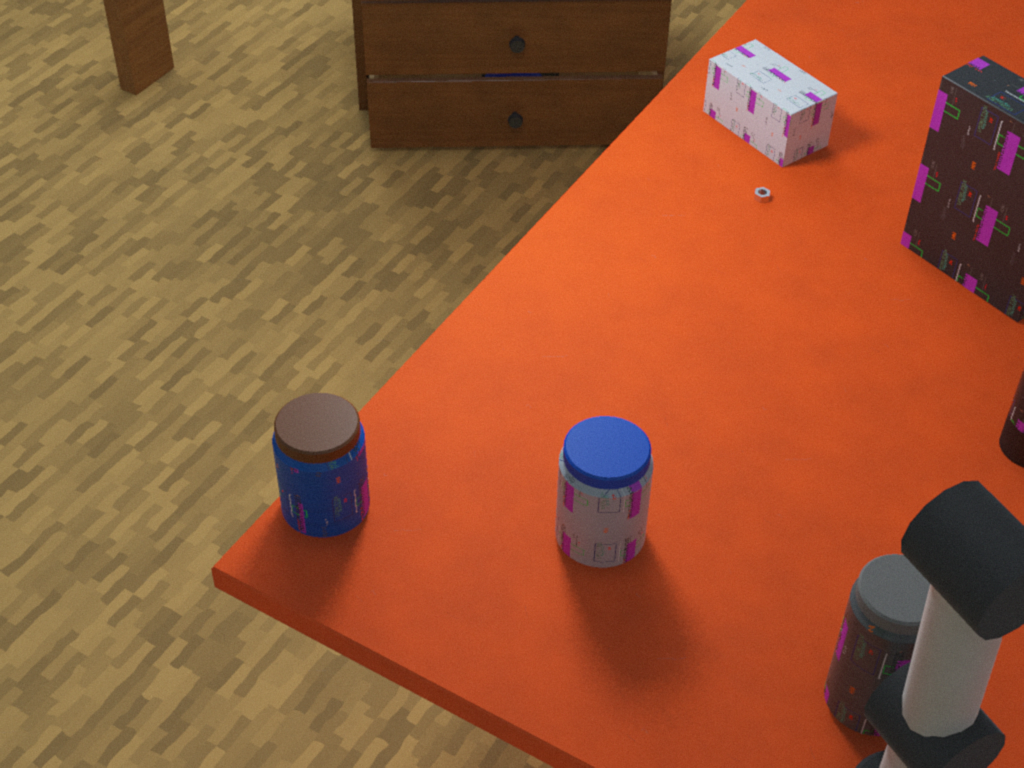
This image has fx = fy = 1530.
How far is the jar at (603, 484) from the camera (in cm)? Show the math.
Real size ≈ 13.3 cm
Edge pixels: (596, 566), (610, 416)
Size in the image = √((610 − 596)² + (566 − 416)²) = 151 px
Distance from the camera = focal length × real size / size in the image = 1530 × 13.3 / 151 = 134.8 cm
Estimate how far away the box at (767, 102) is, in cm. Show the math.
Real size ≈ 16.4 cm
Edge pixels: (709, 63), (827, 142)
Size in the image = √((827 − 709)² + (142 − 63)²) = 142 px
Distance from the camera = focal length × real size / size in the image = 1530 × 16.4 / 142 = 176.7 cm
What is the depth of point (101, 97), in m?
2.895
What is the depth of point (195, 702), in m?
1.953
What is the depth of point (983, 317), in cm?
157.4
